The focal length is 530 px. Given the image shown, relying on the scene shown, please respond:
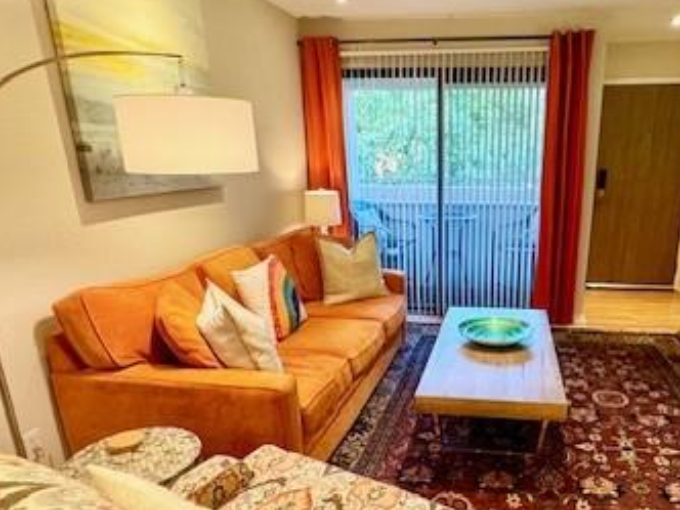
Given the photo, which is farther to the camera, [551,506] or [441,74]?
[441,74]

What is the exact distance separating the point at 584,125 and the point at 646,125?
146 cm

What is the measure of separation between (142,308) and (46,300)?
1.06 ft

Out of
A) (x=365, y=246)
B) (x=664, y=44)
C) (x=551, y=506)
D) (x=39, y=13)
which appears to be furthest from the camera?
(x=664, y=44)

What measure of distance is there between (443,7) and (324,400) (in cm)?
291

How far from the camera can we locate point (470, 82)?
161 inches

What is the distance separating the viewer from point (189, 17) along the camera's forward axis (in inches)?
120

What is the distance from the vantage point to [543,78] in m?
3.91

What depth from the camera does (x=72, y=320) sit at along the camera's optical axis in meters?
2.09

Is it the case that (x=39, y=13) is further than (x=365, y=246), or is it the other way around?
(x=365, y=246)

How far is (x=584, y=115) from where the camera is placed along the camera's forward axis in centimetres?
377

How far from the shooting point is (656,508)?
178 centimetres

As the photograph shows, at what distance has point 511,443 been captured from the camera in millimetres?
2354

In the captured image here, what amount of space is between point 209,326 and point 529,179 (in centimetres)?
289

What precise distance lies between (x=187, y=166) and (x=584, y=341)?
300cm

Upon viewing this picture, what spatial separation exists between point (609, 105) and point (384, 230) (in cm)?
247

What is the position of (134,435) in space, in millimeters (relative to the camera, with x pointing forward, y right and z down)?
(1752, -622, 577)

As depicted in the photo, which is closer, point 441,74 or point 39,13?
point 39,13

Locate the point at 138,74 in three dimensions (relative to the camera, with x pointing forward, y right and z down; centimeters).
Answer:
(267, -83, -75)

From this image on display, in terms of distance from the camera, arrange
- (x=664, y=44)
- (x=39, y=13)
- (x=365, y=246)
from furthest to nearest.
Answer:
(x=664, y=44) > (x=365, y=246) > (x=39, y=13)

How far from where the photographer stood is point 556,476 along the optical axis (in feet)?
6.77

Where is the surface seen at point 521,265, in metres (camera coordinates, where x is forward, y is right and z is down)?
(4.20, 1.51, 0.09)

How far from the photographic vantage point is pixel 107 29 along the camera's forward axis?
2535 mm
